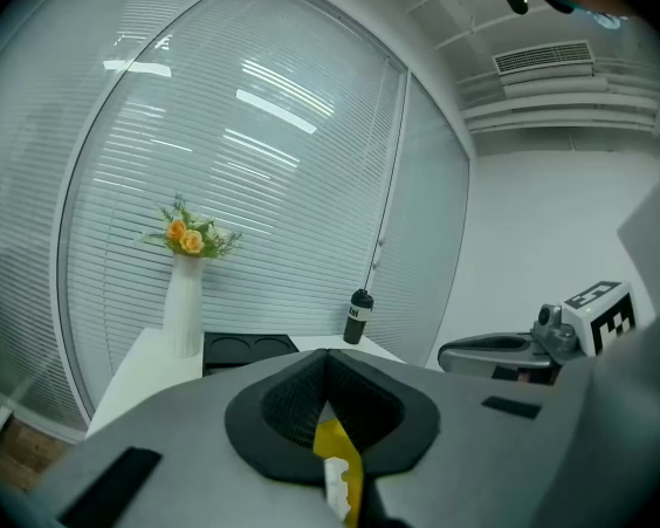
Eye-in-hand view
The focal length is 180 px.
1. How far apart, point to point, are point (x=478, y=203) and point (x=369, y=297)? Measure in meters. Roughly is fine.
1.53
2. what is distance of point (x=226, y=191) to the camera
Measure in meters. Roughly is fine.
0.42
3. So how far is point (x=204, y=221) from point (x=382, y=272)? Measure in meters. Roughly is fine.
0.70
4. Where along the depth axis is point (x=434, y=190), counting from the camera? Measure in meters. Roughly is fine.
0.98
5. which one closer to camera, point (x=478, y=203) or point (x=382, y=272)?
point (x=382, y=272)
